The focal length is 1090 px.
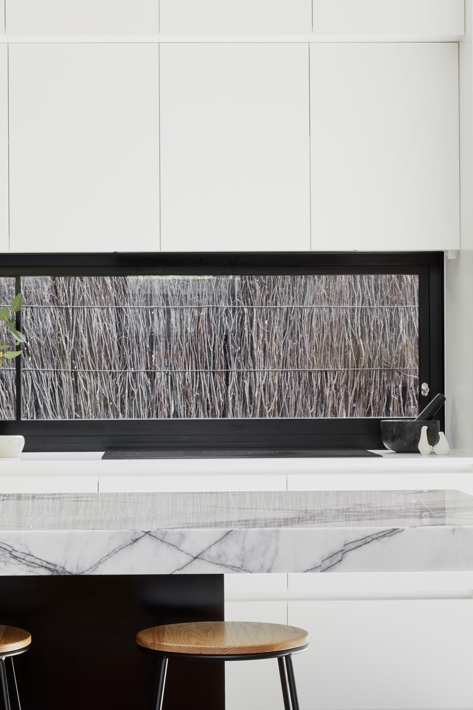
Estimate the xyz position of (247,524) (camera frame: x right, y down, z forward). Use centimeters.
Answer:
(2, 32, 202)

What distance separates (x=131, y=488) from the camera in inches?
157

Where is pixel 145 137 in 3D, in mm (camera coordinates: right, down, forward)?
(-355, -842, 4269)

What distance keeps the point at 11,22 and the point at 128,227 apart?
34.9 inches

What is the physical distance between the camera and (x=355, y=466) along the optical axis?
160 inches

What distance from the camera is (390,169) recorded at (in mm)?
4341

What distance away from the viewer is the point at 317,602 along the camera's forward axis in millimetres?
4003

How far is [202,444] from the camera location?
4585 millimetres

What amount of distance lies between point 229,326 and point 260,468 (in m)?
0.88

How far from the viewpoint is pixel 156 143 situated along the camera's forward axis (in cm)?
427

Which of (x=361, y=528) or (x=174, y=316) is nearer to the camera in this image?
(x=361, y=528)

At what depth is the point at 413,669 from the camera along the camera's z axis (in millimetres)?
4006

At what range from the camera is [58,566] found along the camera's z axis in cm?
194

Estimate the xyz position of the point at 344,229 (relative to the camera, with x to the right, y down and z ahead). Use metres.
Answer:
(0.42, -0.49, 4.32)

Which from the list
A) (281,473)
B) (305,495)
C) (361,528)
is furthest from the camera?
(281,473)

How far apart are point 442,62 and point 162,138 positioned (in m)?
1.13

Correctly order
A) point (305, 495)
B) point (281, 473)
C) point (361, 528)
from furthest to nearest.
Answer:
point (281, 473) → point (305, 495) → point (361, 528)

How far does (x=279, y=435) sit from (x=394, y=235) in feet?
3.14

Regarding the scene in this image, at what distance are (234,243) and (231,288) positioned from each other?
0.45m

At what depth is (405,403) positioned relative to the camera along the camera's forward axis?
15.4ft

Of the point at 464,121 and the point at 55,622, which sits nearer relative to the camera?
the point at 55,622

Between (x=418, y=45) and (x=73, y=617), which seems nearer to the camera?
(x=73, y=617)

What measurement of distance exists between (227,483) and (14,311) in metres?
1.21
